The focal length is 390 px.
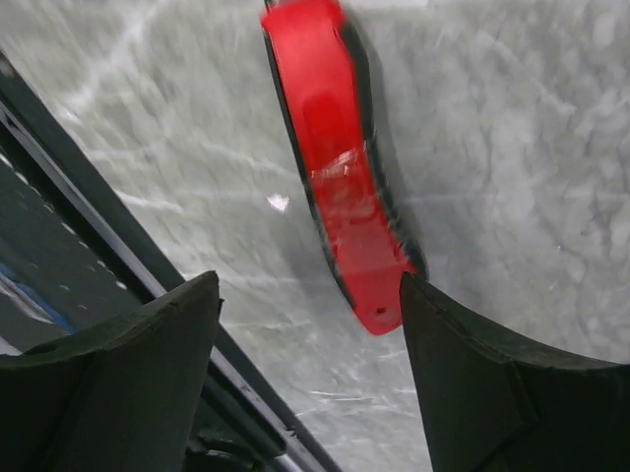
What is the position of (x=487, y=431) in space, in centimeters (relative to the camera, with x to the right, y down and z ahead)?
(3.0, 3.6, 7.0)

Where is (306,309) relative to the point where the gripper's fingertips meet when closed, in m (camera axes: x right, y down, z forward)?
(-0.003, 0.023, 0.065)

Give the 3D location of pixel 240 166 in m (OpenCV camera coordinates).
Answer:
(-0.036, -0.029, 0.169)

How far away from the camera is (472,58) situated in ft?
0.440

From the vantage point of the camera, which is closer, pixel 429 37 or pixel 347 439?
pixel 429 37

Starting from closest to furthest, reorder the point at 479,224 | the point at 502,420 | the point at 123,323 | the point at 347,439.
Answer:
the point at 502,420 < the point at 123,323 < the point at 479,224 < the point at 347,439

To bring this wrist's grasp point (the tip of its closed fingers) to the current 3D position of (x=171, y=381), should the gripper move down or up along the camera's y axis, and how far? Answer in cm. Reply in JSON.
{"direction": "down", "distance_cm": 2.1}

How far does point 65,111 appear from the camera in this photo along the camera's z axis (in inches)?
6.42

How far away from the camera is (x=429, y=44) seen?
0.133 metres

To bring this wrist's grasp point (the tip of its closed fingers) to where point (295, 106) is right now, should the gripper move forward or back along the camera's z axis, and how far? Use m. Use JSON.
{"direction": "back", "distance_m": 0.021}

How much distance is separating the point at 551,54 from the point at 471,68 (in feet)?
0.087

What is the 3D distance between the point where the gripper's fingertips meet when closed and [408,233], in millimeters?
56

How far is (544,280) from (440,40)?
0.404 feet

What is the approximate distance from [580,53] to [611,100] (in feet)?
0.073

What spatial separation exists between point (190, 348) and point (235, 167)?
8.3cm

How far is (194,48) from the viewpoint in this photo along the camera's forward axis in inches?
5.62

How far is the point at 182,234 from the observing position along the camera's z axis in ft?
0.636

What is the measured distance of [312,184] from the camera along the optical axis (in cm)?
14.3

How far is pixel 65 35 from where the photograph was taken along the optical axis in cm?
14.5

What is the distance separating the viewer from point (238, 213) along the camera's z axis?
183 mm

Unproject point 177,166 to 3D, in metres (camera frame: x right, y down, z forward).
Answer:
(-0.065, -0.030, 0.172)

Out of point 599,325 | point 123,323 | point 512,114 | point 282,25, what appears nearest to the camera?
point 123,323

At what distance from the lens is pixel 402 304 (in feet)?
0.478

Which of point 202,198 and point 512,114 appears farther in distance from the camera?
point 202,198

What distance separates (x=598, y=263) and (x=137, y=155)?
8.45 inches

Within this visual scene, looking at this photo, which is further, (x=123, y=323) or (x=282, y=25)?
(x=282, y=25)
